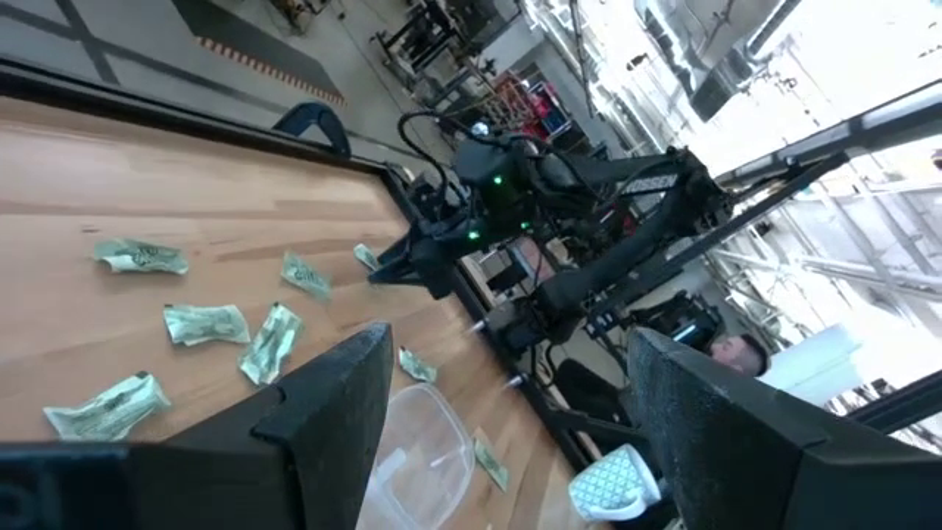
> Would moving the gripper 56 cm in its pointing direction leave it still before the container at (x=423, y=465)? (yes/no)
No.
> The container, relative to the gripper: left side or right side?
Left.
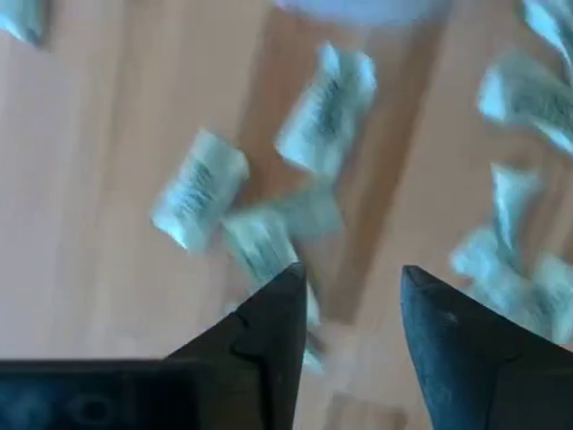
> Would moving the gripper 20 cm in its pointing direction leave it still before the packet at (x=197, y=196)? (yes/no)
No.
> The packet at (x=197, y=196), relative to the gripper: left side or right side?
Left.
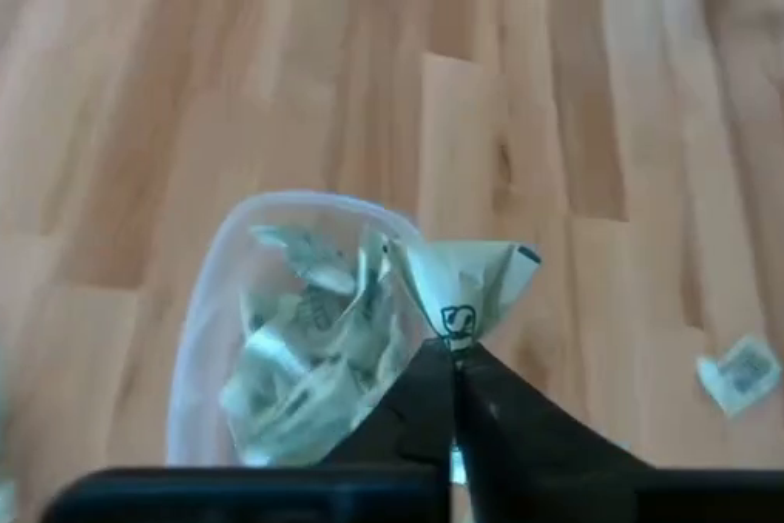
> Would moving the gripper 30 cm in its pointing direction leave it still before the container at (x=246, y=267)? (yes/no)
No.
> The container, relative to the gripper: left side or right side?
Left.
